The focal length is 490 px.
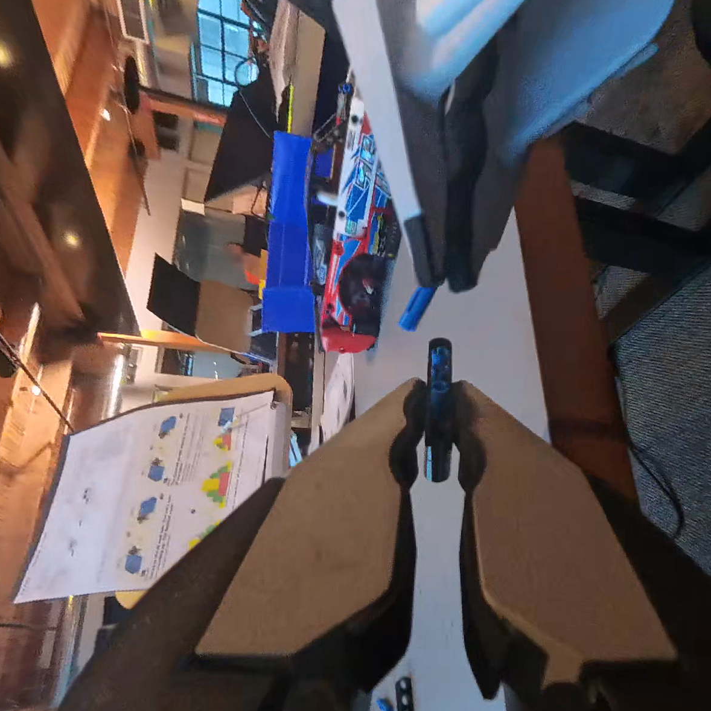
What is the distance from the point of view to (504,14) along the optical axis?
105 millimetres

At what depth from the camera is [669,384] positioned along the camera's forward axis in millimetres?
884

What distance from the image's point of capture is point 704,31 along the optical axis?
0.954ft

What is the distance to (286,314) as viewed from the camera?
81.8 centimetres

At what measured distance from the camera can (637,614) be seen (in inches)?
2.30

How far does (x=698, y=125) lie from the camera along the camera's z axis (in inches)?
36.57

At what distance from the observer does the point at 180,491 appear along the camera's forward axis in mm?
734

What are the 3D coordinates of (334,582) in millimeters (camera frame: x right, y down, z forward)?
(-3, 35, 71)

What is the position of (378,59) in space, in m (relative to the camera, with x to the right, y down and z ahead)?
(0.007, -0.062, 0.117)

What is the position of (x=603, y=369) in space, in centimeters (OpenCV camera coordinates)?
(9.4, 0.6, 17.1)

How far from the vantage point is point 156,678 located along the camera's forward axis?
61 millimetres

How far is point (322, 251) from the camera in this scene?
421mm
